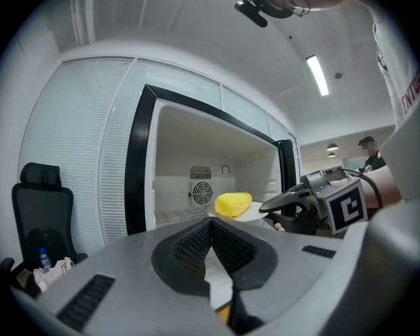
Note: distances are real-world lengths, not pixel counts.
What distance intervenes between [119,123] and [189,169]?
0.771m

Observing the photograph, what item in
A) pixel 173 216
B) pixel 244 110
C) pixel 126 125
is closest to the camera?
pixel 173 216

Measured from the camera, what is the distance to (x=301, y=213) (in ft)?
0.468

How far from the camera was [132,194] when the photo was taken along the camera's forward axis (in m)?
0.085

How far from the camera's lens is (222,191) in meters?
0.400

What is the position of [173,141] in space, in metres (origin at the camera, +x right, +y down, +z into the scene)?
(-0.078, -0.059, 0.211)

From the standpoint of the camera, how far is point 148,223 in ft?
0.295

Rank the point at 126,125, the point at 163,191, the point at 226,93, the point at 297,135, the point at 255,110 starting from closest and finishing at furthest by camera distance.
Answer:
1. the point at 163,191
2. the point at 126,125
3. the point at 226,93
4. the point at 255,110
5. the point at 297,135

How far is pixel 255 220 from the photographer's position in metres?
0.161

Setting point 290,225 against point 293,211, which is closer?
point 290,225

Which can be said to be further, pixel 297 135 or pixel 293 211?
pixel 297 135

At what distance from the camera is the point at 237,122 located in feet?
0.626

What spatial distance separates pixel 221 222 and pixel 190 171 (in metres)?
0.259

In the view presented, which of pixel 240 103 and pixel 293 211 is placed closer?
pixel 293 211

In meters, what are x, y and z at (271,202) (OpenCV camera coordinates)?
(0.122, 0.069, 0.181)

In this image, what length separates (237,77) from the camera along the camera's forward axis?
139.4 centimetres

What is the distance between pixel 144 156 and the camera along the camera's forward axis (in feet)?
0.315

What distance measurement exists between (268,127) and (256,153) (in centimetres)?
171.7

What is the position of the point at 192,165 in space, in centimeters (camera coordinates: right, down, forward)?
(-6.0, -0.9, 34.4)

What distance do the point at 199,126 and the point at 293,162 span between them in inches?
12.50

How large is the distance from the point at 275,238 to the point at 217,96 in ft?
4.470

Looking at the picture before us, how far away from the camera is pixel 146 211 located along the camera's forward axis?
0.297 ft

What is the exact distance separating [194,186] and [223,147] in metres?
0.160
